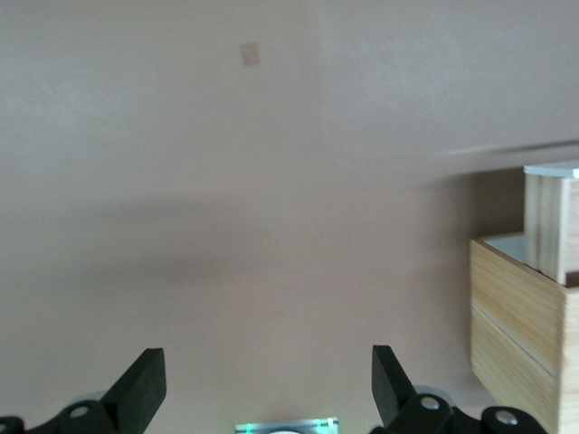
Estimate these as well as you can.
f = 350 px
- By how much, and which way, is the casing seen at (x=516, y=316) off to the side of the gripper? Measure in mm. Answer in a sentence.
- That's 315mm to the right.
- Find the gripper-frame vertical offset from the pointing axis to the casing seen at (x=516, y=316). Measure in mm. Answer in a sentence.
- Move the gripper 95mm down.
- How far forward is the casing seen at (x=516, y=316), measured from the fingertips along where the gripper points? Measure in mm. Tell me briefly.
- Roughly 303mm ahead of the tips.
